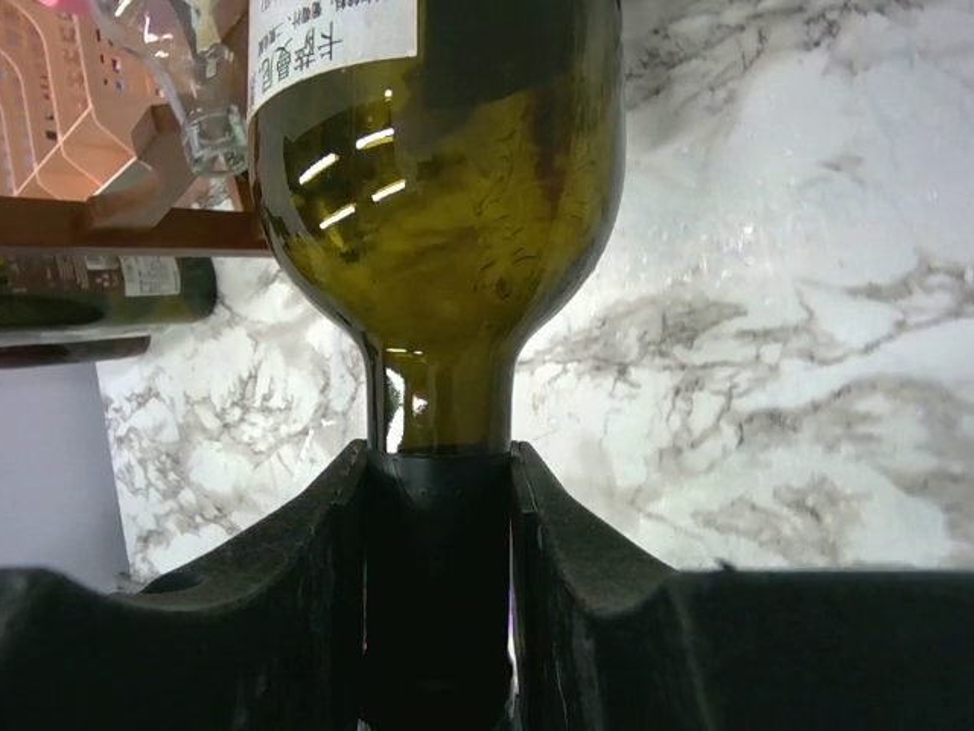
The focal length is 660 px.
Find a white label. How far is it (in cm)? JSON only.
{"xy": [149, 273], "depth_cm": 54.7}
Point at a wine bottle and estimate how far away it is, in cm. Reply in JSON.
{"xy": [436, 105], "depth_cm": 10.9}
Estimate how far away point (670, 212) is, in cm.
30.1
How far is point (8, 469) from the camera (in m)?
0.786
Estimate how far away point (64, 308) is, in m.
0.508
